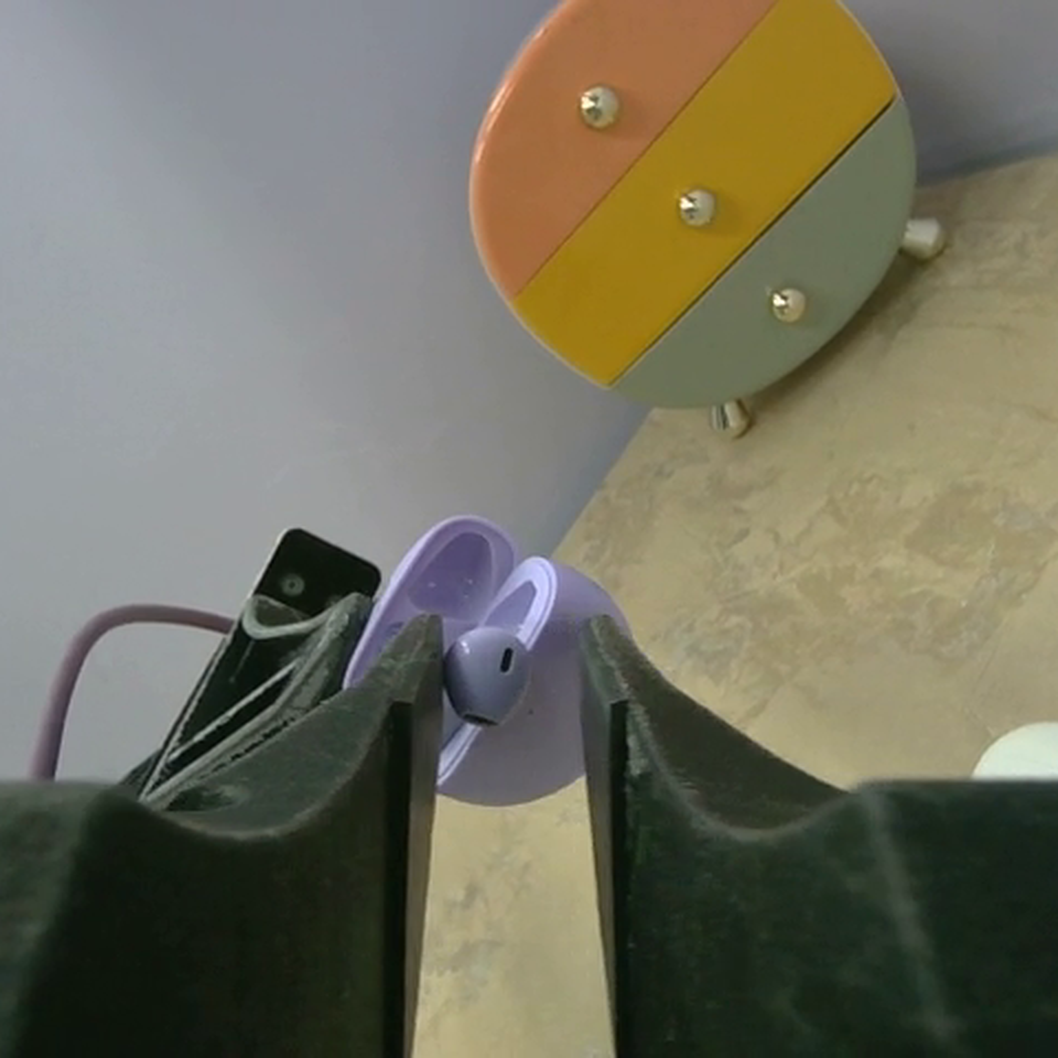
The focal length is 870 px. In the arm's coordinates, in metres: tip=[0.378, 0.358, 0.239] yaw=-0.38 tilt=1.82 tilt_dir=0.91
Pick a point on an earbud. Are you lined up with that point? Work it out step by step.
Earbud: at (488, 662)
Going straight down, the gripper lands at: (522, 639)
Error right in the image ≈ -0.003 m
Error up in the image ≈ -0.008 m
Image right, in the arm's axes = (cos(yaw), sin(yaw)) = (cos(-0.38), sin(-0.38)) = (0.929, -0.371)
Image up, in the arm's axes = (-sin(yaw), cos(yaw)) = (0.371, 0.929)
Move = error right × image right + error up × image up = -0.003 × (0.929, -0.371) + (-0.008) × (0.371, 0.929) = (-0.006, -0.006) m
Target = tip + move = (0.378, 0.358) + (-0.006, -0.006) = (0.372, 0.352) m
Length of the move = √((-0.006)² + (-0.006)²) = 0.008 m
Lined up (within 0.02 m)? 0.008 < 0.02, so yes
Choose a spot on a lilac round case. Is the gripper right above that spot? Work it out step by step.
Lilac round case: at (463, 574)
Going straight down, the gripper lands at: (522, 639)
Error right in the image ≈ -0.008 m
Error up in the image ≈ 0.023 m
Image right, in the arm's axes = (cos(yaw), sin(yaw)) = (cos(-0.38), sin(-0.38)) = (0.929, -0.371)
Image up, in the arm's axes = (-sin(yaw), cos(yaw)) = (0.371, 0.929)
Move = error right × image right + error up × image up = -0.008 × (0.929, -0.371) + 0.023 × (0.371, 0.929) = (0.001, 0.024) m
Target = tip + move = (0.378, 0.358) + (0.001, 0.024) = (0.379, 0.382) m
Length of the move = √(0.001² + 0.024²) = 0.024 m
Lined up (within 0.02 m)? 0.024 ≥ 0.02, so no
